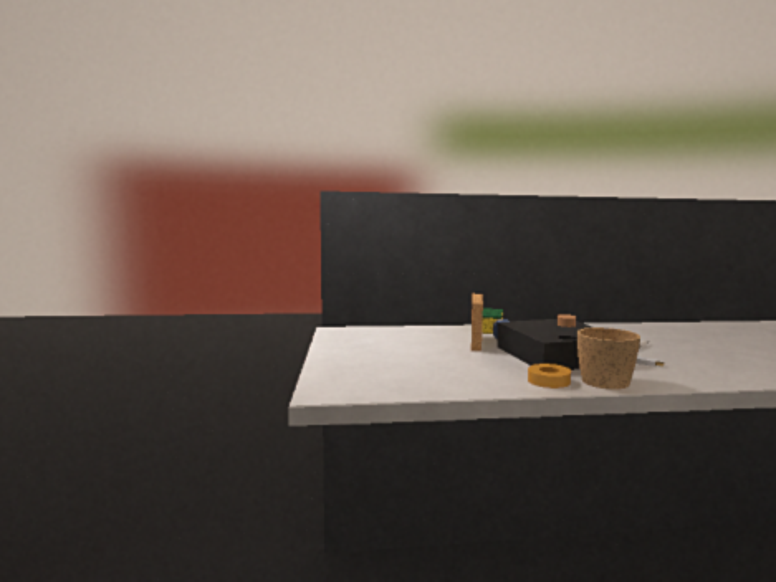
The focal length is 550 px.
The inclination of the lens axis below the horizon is 8°.
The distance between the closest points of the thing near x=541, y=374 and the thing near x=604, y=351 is 1.6 centimeters.
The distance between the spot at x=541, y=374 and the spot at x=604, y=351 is 10.0 centimeters.
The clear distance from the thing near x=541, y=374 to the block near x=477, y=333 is 16.9 centimeters.
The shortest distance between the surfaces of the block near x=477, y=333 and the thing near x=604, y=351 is 20.8 centimeters.
